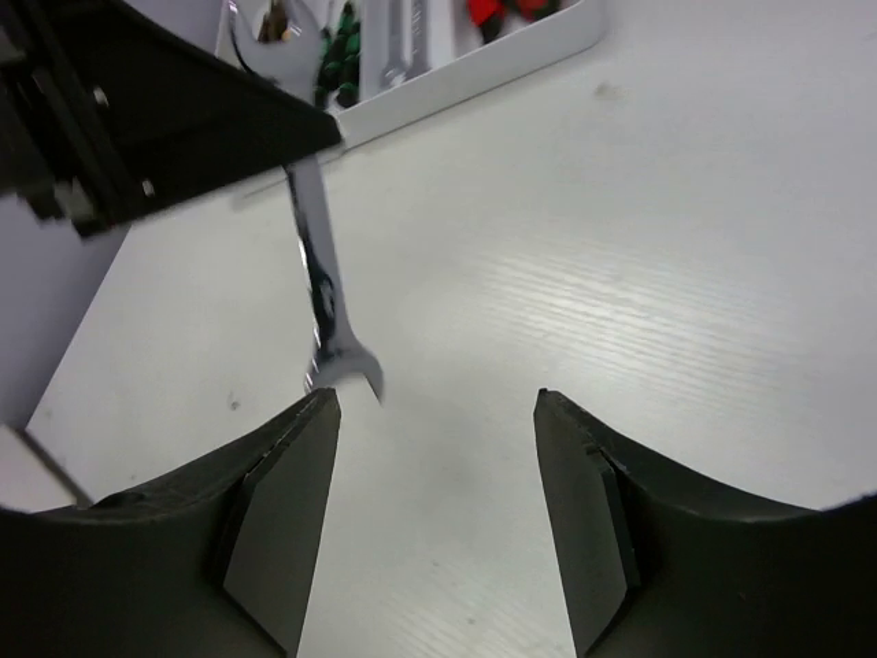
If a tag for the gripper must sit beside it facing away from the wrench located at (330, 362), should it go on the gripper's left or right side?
right

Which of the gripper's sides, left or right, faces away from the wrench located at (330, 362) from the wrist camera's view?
right

